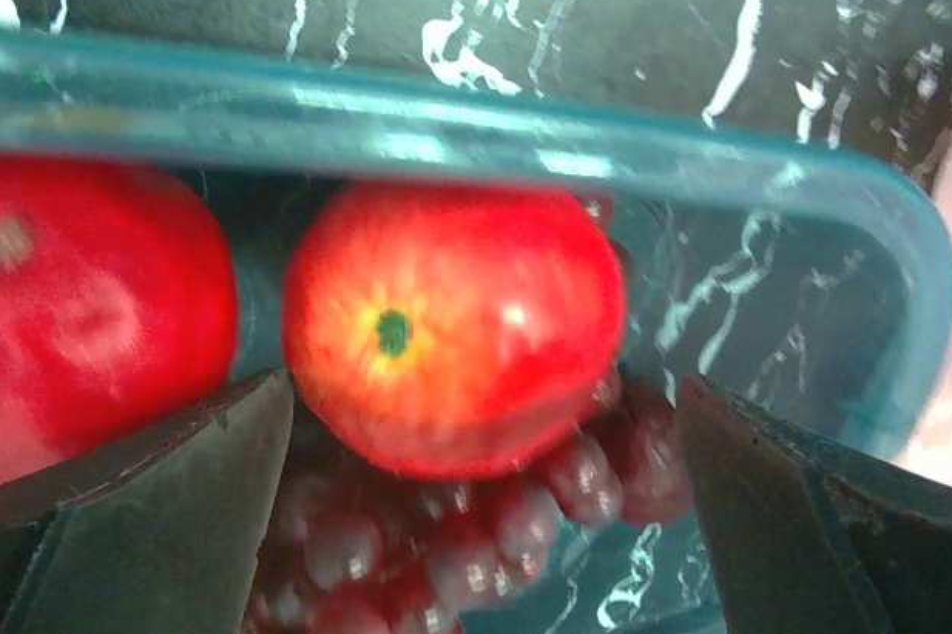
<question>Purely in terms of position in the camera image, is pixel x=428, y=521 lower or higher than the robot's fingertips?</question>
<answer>lower</answer>
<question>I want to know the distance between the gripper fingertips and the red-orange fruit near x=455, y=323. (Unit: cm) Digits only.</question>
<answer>2.9</answer>
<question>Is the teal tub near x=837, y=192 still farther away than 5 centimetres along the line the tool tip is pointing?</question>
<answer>no</answer>
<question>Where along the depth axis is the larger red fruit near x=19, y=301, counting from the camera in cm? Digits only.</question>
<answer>10.3</answer>
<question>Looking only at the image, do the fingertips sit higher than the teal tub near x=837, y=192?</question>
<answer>no</answer>
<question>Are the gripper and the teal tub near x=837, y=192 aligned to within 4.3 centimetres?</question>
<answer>no</answer>
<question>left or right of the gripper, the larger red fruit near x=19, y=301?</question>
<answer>left</answer>
